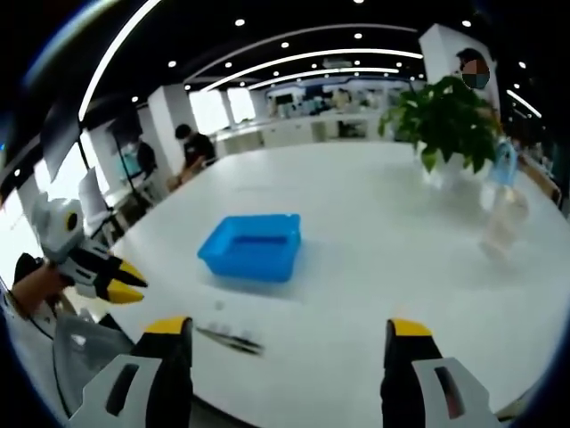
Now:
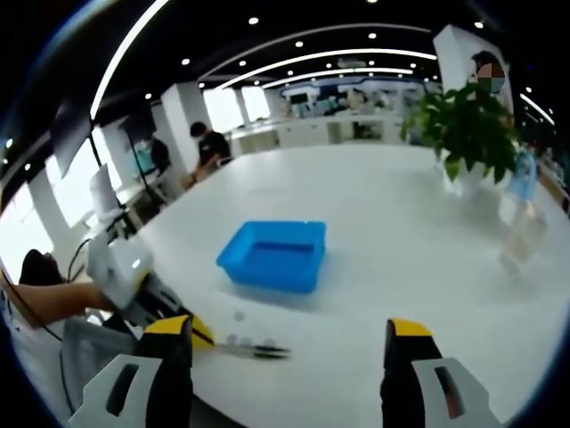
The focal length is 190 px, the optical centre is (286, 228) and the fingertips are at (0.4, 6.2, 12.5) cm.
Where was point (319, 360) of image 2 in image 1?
[297, 347]
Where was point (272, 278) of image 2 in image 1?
[249, 268]
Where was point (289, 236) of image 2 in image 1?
[268, 229]
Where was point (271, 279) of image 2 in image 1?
[249, 269]
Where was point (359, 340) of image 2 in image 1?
[336, 326]
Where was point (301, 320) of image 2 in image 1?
[279, 308]
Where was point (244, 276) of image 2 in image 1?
[224, 268]
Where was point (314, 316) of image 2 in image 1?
[291, 304]
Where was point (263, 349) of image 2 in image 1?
[243, 337]
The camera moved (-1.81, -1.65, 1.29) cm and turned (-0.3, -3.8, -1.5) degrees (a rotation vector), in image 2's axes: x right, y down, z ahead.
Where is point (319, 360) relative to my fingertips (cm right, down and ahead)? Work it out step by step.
Same point in image 1: (297, 347)
Lens distortion: too large to triangulate
Depth ≈ 19.3 cm
Right of the camera ≈ 4.1 cm
Down from the camera ≈ 16.5 cm
Offset = (right, down, depth) − fingertips = (4.1, 16.5, 19.3) − (0.4, 6.2, 12.5) = (3.7, 10.3, 6.8) cm
Would the fingertips close on that exact spot? no
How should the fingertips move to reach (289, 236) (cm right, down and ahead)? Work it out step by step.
Same point in image 1: (268, 229)
Lens distortion: small
Corrected for the turn = (268, 229) rotated by (0.3, 3.8, 1.5) degrees = (281, 228)
Shift in x = 281 − 289 = -8 px, too small to triangulate
Depth ≈ 37.3 cm
Right of the camera = (x − centre x) × depth / focal length = (289 − 286) × 37.3 / 190 = 0.6 cm
Down from the camera = (y − centre y) × depth / focal length = (236 − 228) × 37.3 / 190 = 1.6 cm
Offset = (right, down, depth) − fingertips = (0.6, 1.6, 37.3) − (0.4, 6.2, 12.5) = (0.2, -4.6, 24.8) cm
Would the fingertips close on that exact spot? no
